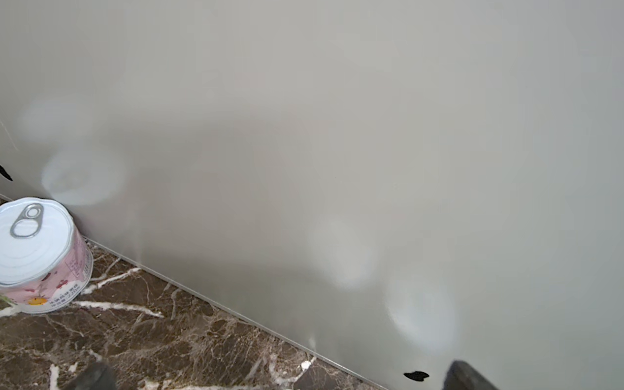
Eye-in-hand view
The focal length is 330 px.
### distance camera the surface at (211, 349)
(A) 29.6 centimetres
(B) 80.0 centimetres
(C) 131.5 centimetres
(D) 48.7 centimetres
(A) 29.6 centimetres

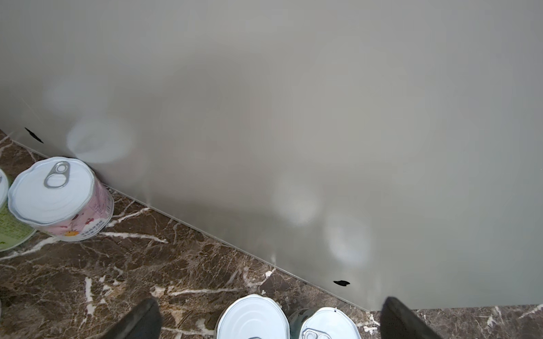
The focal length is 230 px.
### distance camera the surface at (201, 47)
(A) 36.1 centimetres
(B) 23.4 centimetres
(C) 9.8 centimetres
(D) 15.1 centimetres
(C) 9.8 centimetres

